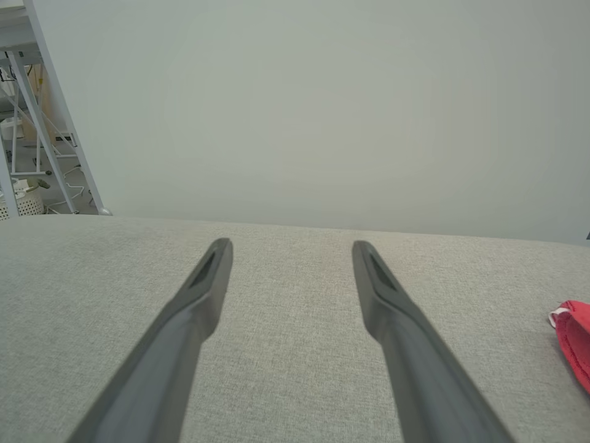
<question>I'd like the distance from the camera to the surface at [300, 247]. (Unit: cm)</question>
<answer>About 41.0 centimetres</answer>
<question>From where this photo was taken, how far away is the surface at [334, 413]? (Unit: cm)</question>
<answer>About 21.2 centimetres</answer>
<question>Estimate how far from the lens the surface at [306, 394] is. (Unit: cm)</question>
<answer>About 22.4 centimetres</answer>
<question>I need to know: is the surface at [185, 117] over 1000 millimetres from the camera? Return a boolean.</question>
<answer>False</answer>
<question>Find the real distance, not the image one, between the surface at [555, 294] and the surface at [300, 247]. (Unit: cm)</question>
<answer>About 28.0 centimetres</answer>
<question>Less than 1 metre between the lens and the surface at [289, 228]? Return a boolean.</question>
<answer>True</answer>
